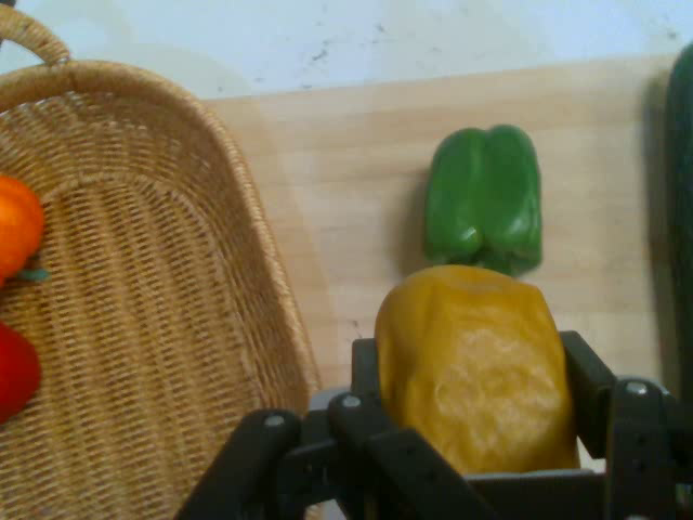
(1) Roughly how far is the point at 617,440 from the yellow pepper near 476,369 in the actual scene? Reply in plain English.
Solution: About 4.4cm.
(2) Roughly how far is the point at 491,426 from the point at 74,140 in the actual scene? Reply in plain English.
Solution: About 37.7cm.
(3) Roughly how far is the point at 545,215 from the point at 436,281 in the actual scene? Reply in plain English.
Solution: About 23.8cm.
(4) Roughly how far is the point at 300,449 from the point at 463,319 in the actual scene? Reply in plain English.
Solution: About 5.6cm.
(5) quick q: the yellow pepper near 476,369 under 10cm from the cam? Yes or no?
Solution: No.
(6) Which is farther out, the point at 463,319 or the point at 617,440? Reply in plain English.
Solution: The point at 463,319 lies farther out.
